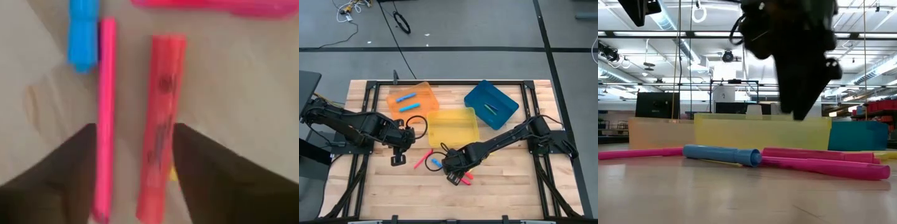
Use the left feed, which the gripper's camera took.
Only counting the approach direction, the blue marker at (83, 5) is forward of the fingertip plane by 4.9 cm.
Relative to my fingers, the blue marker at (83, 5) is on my left.
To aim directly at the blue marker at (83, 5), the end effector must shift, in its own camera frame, up.
